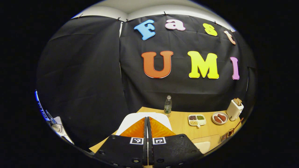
Question: Give the 3D distance separating the spot at (168, 45) and the spot at (153, 33).
Answer: ~23.7 centimetres

Question: the spot at (158, 140) or the spot at (168, 45) nearer to camera
Answer: The spot at (158, 140), by the look of it.

Question: how far between the spot at (158, 140) and the spot at (186, 104)
Answer: They're about 69.9 centimetres apart.

Question: Who is nearer to the camera, the spot at (153, 33) or the spot at (117, 107)?
Answer: Going with the spot at (153, 33).

Question: Please report the distance between the lens and the spot at (180, 86).
Answer: 63.2 centimetres from the camera.

Question: What's the camera depth reading for the spot at (186, 104)?
Answer: 64.5 centimetres.

